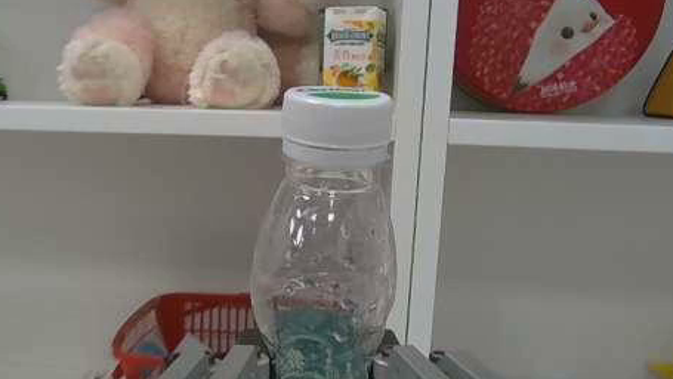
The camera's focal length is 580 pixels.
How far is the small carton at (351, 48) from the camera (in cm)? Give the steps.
Actual span ≈ 4.7 cm
Edge pixels: (323, 48), (385, 48)
Apparent span = 385 - 323 = 62 px
Distance = focal length · actual span / apparent span = 580 · 4.7 / 62 = 44.0 cm
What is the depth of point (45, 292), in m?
0.729
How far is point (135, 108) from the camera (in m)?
0.432
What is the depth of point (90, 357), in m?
0.741
